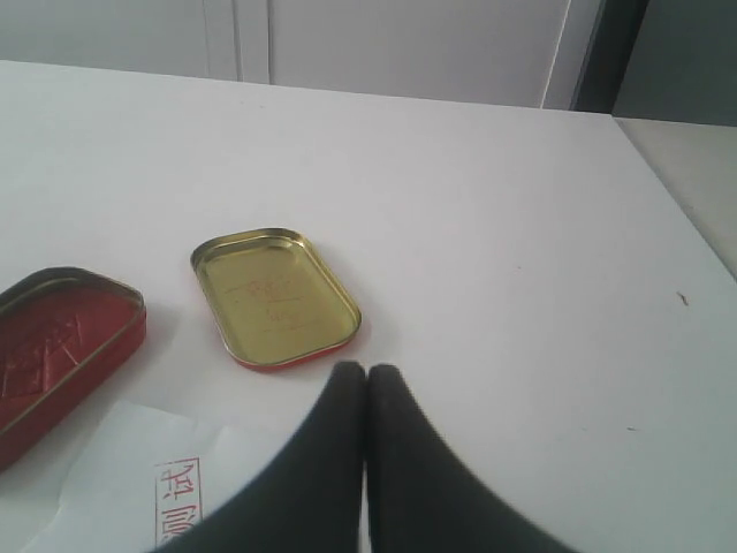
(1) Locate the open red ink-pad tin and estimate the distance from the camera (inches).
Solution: 58,347, 13.2 inches
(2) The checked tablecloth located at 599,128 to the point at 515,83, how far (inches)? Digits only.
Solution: No checked tablecloth in this image
